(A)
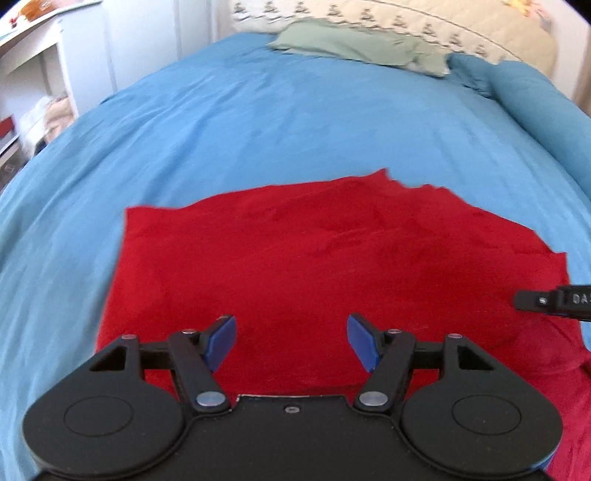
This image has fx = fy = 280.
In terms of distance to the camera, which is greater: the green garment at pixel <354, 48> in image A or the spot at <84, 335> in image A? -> green garment at pixel <354, 48> in image A
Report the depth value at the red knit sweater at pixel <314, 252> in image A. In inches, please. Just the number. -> 8.4
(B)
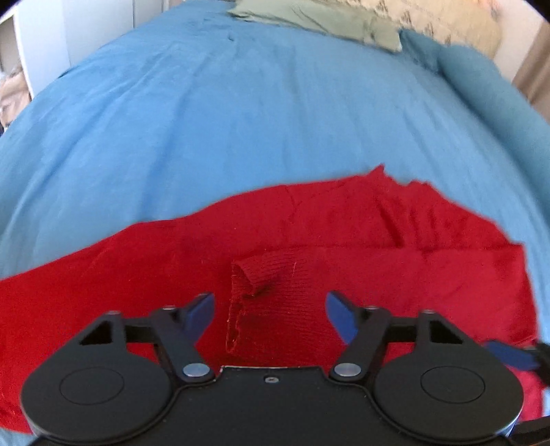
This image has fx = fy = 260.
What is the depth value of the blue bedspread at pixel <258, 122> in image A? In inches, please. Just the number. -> 14.2
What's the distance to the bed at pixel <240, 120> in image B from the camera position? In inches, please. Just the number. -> 11.1
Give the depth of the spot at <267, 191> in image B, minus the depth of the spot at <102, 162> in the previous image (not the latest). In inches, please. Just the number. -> -2.5
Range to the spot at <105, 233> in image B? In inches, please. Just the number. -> 6.9
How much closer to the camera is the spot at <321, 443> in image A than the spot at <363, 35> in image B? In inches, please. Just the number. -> 24.4
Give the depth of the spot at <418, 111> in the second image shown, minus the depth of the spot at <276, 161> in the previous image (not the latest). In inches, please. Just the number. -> 5.0
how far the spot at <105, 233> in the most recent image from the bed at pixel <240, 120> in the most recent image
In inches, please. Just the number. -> 7.8
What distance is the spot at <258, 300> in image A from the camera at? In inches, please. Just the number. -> 7.3
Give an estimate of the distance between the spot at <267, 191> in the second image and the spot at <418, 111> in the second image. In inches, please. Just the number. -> 16.9
